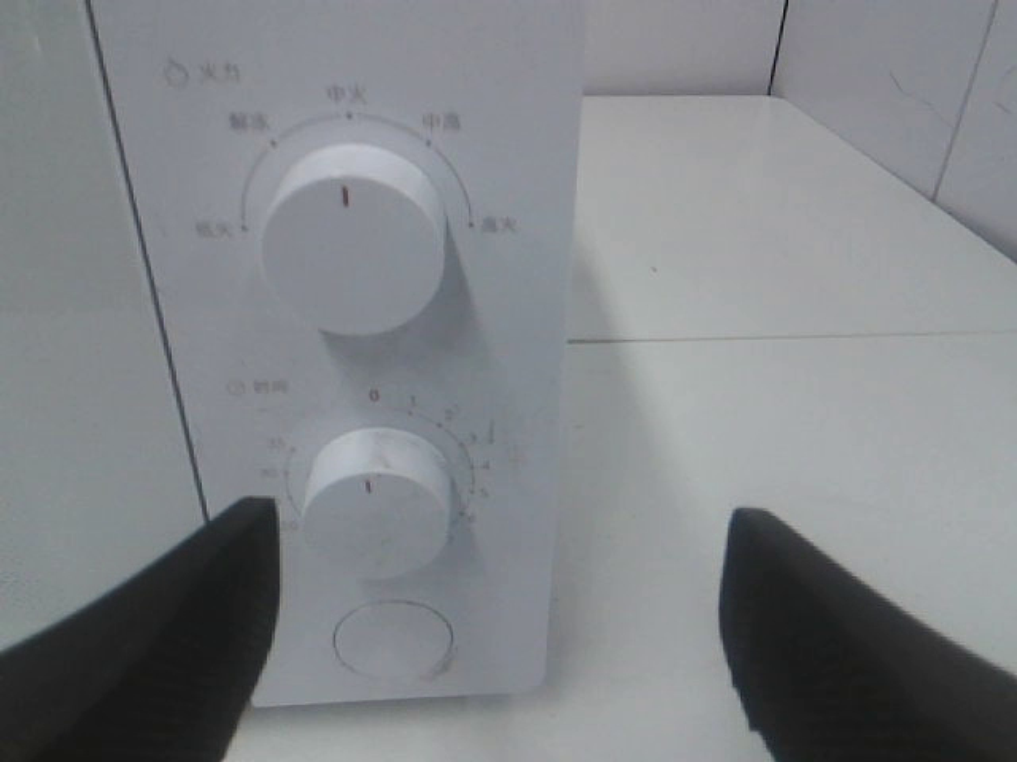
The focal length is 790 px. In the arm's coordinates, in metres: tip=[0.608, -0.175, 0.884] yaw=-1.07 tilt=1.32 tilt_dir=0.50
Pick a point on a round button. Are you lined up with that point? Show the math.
Round button: pixel (393, 638)
Going straight down, the gripper lands: below the image
Offset right in the image ≈ -0.032 m
Offset up in the image ≈ 0.067 m
Image right, in the arm's axes = (cos(yaw), sin(yaw)) = (cos(-1.07), sin(-1.07)) = (0.480, -0.877)
Image up, in the arm's axes = (-sin(yaw), cos(yaw)) = (0.877, 0.480)
Move = offset right × image right + offset up × image up = -0.032 × (0.480, -0.877) + 0.067 × (0.877, 0.480) = (0.043, 0.060) m
Goal = tip + move = (0.608, -0.175) + (0.043, 0.060) = (0.651, -0.115) m
Distance to move = √(0.043² + 0.060²) = 0.074 m
Lined up (within 0.02 m)? 0.074 ≥ 0.02, so no
